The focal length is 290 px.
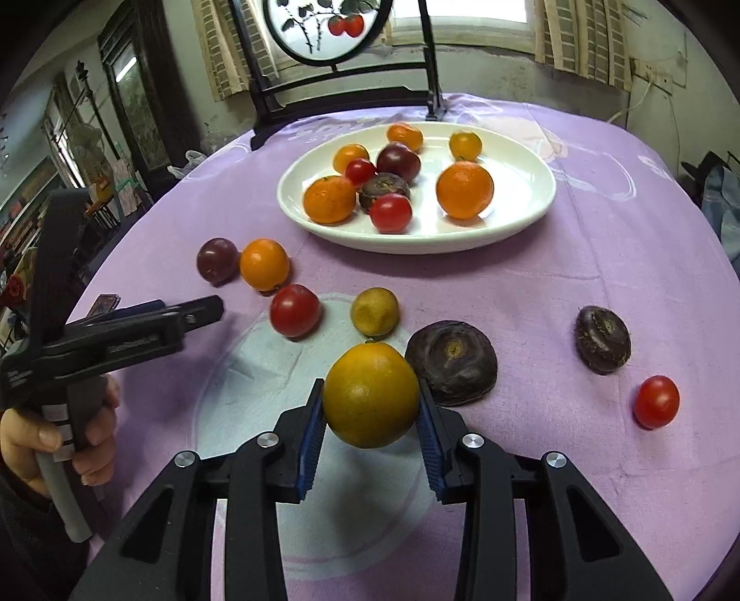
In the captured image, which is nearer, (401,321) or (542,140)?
(401,321)

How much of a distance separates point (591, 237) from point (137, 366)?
0.407m

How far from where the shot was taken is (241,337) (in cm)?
18.4

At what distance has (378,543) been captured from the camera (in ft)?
0.326

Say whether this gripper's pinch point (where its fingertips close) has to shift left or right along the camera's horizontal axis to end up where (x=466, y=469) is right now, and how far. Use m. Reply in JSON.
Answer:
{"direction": "right", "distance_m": 0.025}

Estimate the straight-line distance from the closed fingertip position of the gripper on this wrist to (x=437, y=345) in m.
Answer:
0.038

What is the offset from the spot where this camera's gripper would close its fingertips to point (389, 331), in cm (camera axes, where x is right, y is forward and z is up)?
(0.9, 3.8, 2.7)

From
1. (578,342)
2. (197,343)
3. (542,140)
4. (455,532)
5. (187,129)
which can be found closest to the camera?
(455,532)

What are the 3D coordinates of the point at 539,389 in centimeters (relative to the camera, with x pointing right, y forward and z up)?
(8.9, 12.9, -4.0)

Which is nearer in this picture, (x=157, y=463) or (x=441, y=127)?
(x=157, y=463)

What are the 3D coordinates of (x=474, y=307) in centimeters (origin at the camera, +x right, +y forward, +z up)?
(6.3, 16.7, 0.5)

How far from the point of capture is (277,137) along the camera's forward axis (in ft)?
1.521

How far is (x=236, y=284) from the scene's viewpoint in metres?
0.219

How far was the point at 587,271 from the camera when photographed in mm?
165

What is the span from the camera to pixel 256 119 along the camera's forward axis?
438 mm

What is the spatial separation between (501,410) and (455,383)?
0.033 metres

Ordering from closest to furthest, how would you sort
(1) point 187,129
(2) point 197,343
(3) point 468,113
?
(2) point 197,343
(3) point 468,113
(1) point 187,129

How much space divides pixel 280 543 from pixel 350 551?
0.116ft

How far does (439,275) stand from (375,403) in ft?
0.384

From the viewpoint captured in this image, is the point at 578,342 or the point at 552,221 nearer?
the point at 578,342

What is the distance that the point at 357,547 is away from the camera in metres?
0.099

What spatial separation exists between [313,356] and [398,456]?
0.251ft

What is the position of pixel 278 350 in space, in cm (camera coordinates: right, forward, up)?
(-5.9, 17.3, -2.3)

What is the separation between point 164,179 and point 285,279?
1713 mm

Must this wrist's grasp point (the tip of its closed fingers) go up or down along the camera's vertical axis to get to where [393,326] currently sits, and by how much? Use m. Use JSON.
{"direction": "up", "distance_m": 0.030}

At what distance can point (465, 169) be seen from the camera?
17.4 cm

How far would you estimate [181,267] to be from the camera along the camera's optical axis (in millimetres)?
253
